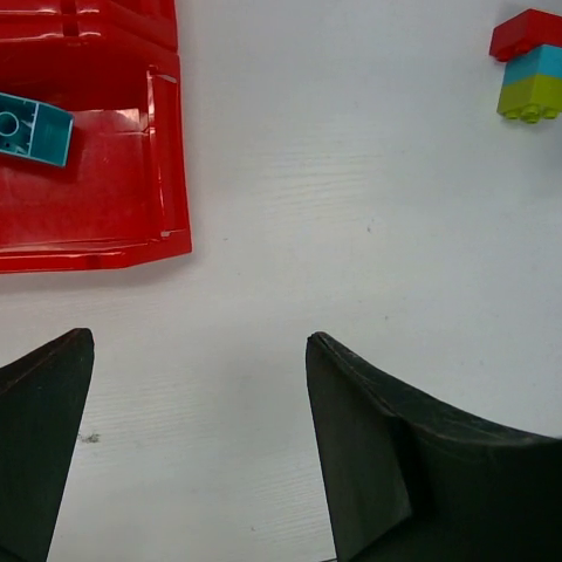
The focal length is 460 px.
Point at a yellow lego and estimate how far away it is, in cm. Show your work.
Position in the image: (536, 98)
Endpoints: (531, 122), (541, 75)
Apparent size = sqrt((541 - 531)^2 + (122 - 75)^2) = 48 px
Actual size ≈ 3.4 cm
Distance = focal length * actual size / apparent size = 460 * 3.4 / 48 = 32.6 cm
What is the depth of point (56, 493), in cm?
11.9
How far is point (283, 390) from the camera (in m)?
0.340
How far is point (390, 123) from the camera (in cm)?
32.4
